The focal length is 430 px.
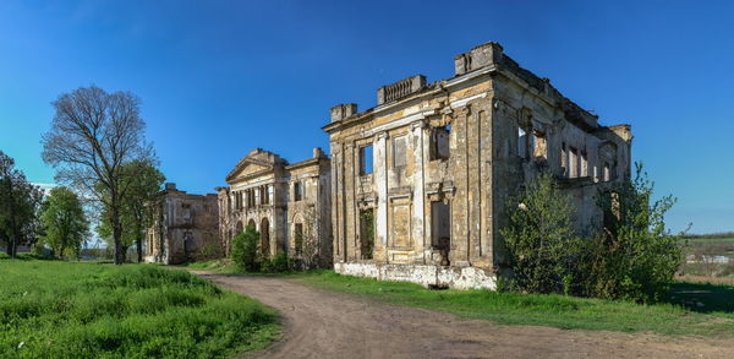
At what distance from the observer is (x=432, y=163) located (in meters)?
15.6

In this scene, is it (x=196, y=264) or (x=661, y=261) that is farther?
(x=196, y=264)

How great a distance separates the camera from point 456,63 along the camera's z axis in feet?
48.6

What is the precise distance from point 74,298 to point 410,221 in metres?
10.7

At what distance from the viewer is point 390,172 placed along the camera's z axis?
56.2 feet

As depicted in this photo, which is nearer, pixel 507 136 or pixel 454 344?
pixel 454 344

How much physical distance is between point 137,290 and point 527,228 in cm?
1097

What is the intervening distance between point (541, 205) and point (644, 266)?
10.8ft

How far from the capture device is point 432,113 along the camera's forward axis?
15.6 metres

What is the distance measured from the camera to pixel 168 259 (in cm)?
3419

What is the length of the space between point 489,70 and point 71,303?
492 inches

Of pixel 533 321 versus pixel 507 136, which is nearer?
pixel 533 321

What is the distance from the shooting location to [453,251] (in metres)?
14.5

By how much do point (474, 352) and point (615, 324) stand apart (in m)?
4.41

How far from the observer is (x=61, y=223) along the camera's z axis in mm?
37875

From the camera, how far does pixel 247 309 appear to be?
897 cm

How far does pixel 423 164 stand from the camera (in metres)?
15.8

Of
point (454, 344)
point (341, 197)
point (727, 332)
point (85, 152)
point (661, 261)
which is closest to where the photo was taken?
point (454, 344)

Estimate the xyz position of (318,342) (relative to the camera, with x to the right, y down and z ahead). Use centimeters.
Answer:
(-84, 282, 746)

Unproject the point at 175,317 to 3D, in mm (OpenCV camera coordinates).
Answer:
(-3488, 2519, 7844)

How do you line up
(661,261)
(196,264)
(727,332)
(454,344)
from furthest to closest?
1. (196,264)
2. (661,261)
3. (727,332)
4. (454,344)

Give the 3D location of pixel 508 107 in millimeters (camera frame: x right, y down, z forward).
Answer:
(4703, -2402, 14328)

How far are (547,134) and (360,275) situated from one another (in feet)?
30.6
